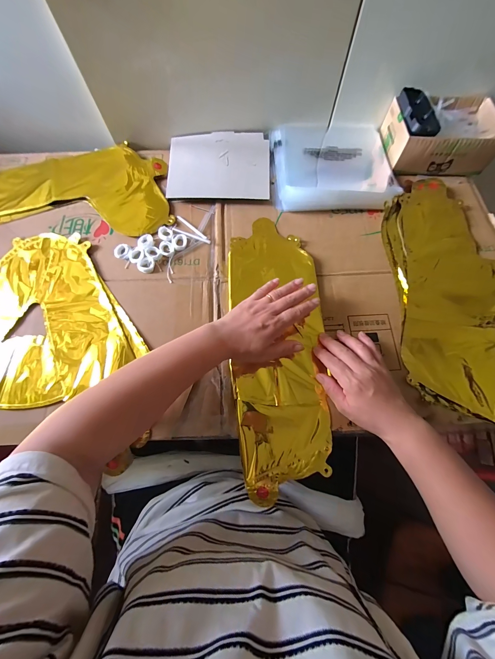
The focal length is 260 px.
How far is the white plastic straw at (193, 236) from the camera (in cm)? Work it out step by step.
Opposite edges: (172, 230), (210, 243)
Actual span ≈ 7.1 cm
Span in pixels = √((210 - 172)² + (243 - 230)²) = 40 px
Distance from the camera = focal length · actual span / span in pixels = 260 · 7.1 / 40 = 46.1 cm
